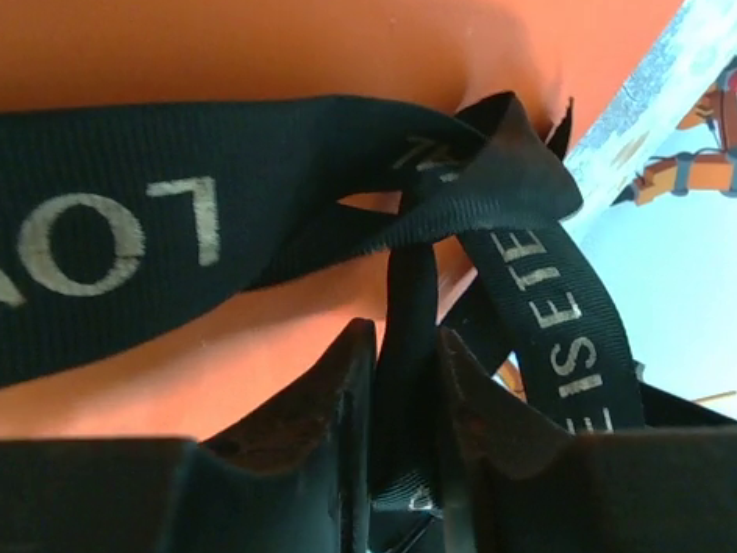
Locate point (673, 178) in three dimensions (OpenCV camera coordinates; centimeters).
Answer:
(33.9, -10.8, 65.8)

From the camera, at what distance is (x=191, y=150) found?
6.9 cm

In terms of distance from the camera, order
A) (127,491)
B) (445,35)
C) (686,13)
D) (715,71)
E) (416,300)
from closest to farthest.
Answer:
(127,491), (445,35), (416,300), (686,13), (715,71)

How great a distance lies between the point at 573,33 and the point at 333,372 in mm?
93

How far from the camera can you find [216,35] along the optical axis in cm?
6.9

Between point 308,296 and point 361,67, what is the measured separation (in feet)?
0.189

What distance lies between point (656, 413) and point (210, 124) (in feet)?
0.610

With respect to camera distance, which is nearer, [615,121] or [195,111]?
[195,111]

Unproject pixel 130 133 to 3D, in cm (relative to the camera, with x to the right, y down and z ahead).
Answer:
(-2.4, -1.5, 6.3)

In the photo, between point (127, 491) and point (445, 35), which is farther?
point (445, 35)

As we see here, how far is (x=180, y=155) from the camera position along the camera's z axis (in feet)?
0.223

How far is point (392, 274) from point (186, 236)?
66mm

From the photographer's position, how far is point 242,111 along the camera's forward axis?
0.073 m

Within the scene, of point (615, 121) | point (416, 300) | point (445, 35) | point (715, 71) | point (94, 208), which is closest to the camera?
point (94, 208)

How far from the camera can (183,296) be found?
0.246ft

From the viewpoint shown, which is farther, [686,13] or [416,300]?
[686,13]

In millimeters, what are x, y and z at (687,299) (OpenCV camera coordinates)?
(356, 25, 663)

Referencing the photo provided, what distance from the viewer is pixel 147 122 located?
0.210 feet

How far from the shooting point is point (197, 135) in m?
0.069

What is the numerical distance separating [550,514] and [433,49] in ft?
0.263

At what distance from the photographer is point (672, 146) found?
0.656 m

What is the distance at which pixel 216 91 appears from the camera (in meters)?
0.075
